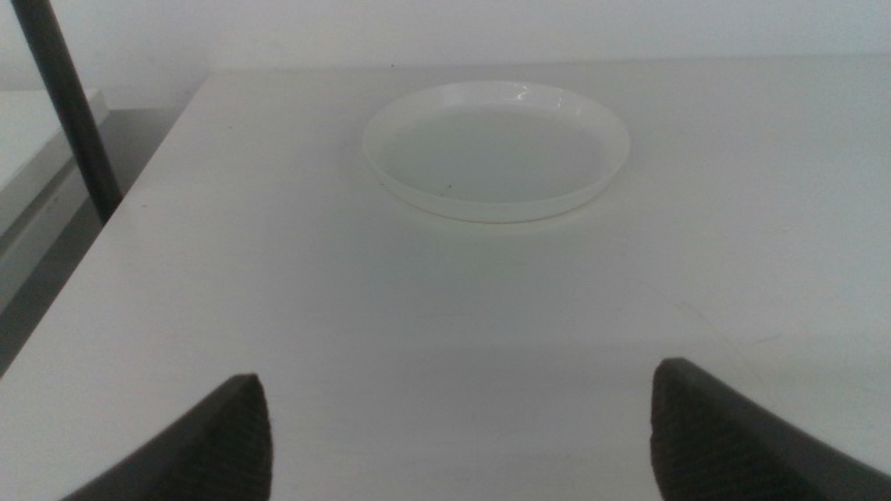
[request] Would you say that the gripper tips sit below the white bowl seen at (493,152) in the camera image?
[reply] Yes
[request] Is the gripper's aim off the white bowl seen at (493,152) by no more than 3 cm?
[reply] No
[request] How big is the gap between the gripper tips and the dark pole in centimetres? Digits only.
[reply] 37.4
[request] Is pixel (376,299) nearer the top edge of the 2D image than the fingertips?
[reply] Yes
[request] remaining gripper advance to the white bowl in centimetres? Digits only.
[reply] 35.4
